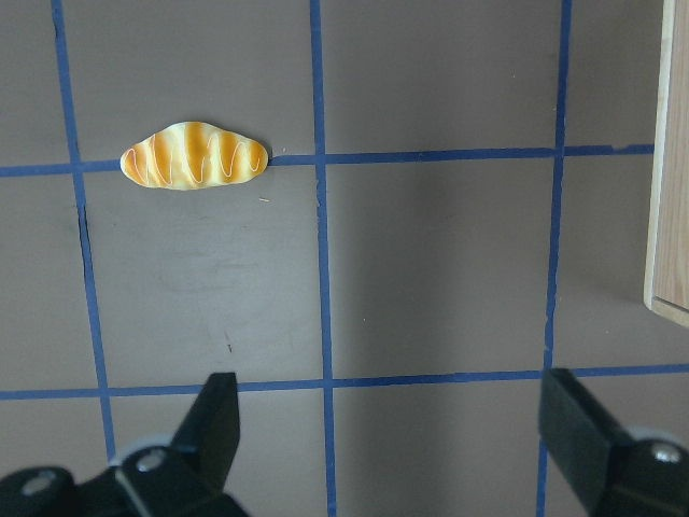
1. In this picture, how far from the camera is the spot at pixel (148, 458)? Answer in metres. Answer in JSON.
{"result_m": 0.097}
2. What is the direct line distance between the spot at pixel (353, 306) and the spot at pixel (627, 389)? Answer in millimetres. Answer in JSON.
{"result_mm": 319}
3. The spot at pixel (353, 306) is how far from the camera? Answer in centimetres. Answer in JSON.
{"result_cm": 52.9}
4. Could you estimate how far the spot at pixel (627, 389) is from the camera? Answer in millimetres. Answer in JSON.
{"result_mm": 557}
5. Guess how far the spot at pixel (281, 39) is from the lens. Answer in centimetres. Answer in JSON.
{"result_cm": 47.7}
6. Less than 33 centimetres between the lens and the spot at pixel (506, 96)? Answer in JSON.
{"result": false}
